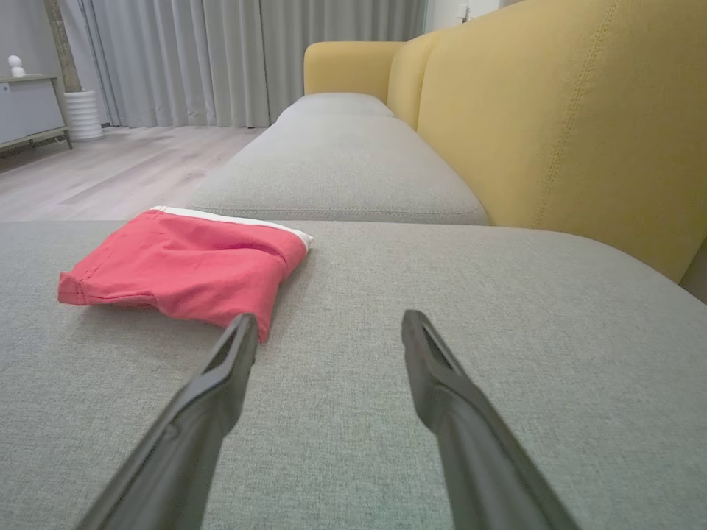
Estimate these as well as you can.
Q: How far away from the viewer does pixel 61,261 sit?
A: It's roughly 319 millimetres from the lens.
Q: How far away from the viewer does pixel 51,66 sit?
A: It's roughly 2725 millimetres from the lens.
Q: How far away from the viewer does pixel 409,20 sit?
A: It's roughly 3282 millimetres from the lens.
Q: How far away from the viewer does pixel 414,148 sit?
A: It's roughly 968 millimetres from the lens.
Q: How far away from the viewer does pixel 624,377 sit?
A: It's roughly 236 millimetres from the lens.
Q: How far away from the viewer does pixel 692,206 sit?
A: It's roughly 569 millimetres from the lens.
